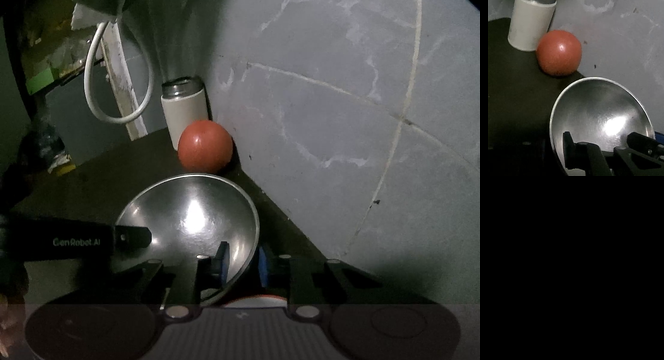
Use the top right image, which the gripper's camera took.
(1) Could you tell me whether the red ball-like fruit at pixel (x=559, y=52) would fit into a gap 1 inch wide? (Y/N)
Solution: N
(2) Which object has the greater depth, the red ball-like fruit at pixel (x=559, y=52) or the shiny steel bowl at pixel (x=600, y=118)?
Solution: the red ball-like fruit
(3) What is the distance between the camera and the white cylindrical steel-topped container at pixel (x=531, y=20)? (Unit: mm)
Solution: 252 millimetres
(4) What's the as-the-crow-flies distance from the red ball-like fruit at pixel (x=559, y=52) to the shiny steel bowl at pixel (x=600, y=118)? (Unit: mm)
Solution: 106 millimetres
